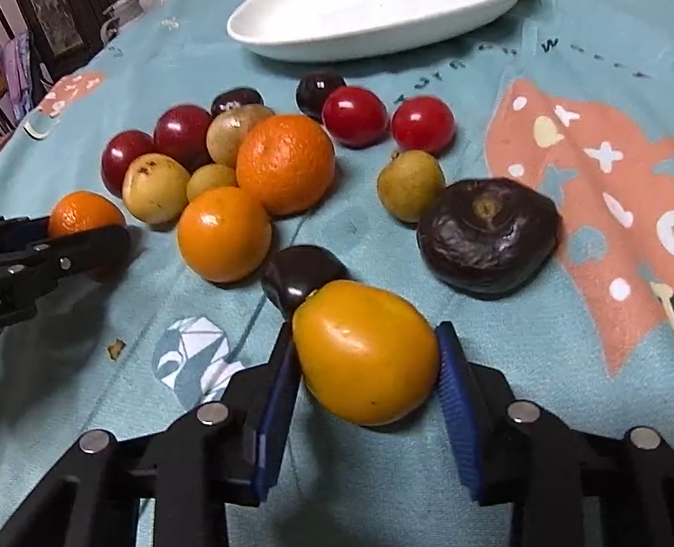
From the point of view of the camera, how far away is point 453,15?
203 mm

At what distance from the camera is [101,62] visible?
0.465 m

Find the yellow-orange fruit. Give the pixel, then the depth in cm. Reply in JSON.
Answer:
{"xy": [366, 350], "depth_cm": 10.1}

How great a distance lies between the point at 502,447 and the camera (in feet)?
0.234

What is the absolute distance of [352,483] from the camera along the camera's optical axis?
0.111 metres

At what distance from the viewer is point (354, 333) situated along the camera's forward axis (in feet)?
0.338

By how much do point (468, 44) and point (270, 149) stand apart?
6.36 inches

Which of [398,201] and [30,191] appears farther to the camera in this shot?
[30,191]

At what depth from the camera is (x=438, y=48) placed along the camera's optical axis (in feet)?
0.782

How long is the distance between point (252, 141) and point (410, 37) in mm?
122

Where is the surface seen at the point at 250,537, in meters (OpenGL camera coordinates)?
(-0.028, -0.081, -0.106)

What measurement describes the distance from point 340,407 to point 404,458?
0.026 m

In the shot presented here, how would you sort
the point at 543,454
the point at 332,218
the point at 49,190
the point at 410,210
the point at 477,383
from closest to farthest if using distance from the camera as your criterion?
1. the point at 543,454
2. the point at 477,383
3. the point at 410,210
4. the point at 332,218
5. the point at 49,190

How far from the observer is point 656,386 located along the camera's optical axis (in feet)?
0.287

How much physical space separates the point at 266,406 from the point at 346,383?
0.081 ft

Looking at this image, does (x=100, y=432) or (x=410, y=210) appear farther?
(x=410, y=210)

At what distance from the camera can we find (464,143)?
178 mm

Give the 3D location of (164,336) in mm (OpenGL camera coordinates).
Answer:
(-71, -27, -161)
